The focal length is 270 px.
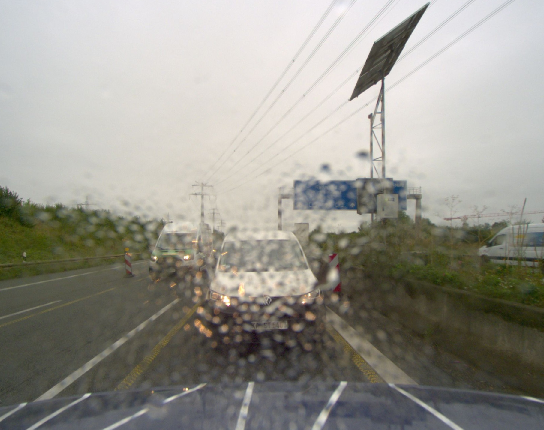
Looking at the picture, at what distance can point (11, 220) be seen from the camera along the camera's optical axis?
2365cm

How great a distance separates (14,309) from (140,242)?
39.4m

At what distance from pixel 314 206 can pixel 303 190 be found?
112 inches

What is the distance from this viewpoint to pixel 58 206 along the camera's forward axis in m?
34.8

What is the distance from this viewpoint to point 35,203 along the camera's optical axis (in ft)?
94.4

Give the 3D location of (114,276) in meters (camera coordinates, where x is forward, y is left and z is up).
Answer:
(14.36, 8.81, -3.41)

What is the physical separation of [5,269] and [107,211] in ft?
112

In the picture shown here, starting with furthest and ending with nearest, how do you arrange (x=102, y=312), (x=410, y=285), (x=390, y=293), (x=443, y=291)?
(x=102, y=312), (x=390, y=293), (x=410, y=285), (x=443, y=291)

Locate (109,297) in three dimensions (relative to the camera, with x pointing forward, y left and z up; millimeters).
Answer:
(8256, 5293, -2670)

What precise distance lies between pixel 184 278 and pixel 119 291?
7.74ft

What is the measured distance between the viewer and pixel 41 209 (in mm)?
30822

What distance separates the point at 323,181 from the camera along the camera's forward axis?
4007 cm

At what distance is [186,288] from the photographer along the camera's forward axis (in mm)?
9823

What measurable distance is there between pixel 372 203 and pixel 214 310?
6467 mm

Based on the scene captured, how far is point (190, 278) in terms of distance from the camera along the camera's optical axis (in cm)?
1067

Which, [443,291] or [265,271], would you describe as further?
[265,271]

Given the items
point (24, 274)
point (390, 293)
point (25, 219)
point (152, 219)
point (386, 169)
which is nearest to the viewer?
point (390, 293)

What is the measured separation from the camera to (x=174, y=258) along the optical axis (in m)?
10.6

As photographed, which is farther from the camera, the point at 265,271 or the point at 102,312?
the point at 102,312

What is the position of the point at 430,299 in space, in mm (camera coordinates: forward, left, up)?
(4237, -2401, -1297)

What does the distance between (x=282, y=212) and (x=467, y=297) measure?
3564cm

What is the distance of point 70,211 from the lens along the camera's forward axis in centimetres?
3388
